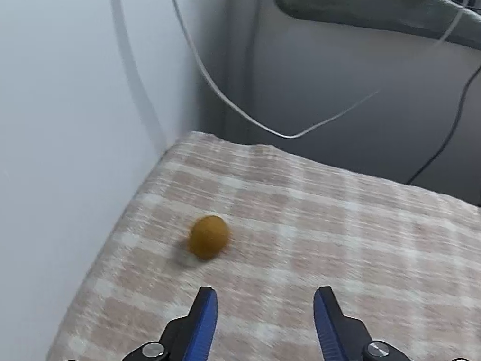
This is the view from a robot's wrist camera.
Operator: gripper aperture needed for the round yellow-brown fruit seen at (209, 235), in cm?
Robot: 2.8 cm wide.
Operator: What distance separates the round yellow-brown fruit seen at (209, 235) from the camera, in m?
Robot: The depth is 0.173 m.
